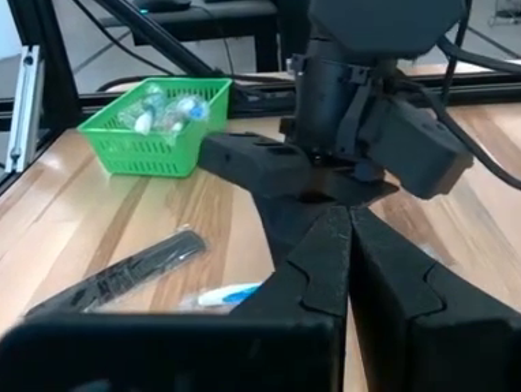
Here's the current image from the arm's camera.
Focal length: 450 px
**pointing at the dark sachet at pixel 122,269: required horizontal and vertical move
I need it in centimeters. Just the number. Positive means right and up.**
(-14.9, -14.6)

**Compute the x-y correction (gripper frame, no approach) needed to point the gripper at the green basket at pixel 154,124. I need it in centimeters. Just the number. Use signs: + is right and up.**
(-15.3, -7.0)

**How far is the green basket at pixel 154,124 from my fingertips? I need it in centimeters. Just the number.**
34.6

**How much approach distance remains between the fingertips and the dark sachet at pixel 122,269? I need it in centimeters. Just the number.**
18.3

